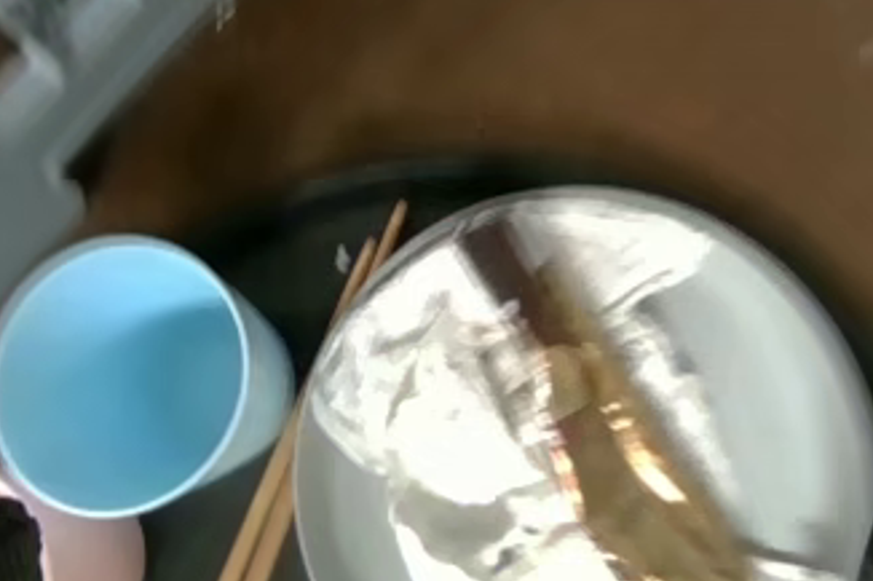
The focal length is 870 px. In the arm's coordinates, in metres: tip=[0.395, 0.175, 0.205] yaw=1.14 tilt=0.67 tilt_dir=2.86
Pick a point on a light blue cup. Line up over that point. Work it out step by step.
Light blue cup: at (135, 357)
Where the gripper would land: (516, 477)
Gap right in the image ≈ -0.123 m
Gap up in the image ≈ 0.037 m
Image right, in the arm's axes = (cos(yaw), sin(yaw)) = (cos(1.14), sin(1.14)) = (0.418, 0.909)
Image up, in the arm's axes = (-sin(yaw), cos(yaw)) = (-0.909, 0.418)
Move = gap right × image right + gap up × image up = -0.123 × (0.418, 0.909) + 0.037 × (-0.909, 0.418) = (-0.085, -0.096) m
Goal = tip + move = (0.395, 0.175) + (-0.085, -0.096) = (0.310, 0.079) m
Length of the move = √((-0.085)² + (-0.096)²) = 0.128 m
Lined up before moving (within 0.02 m)? 0.128 ≥ 0.02, so no
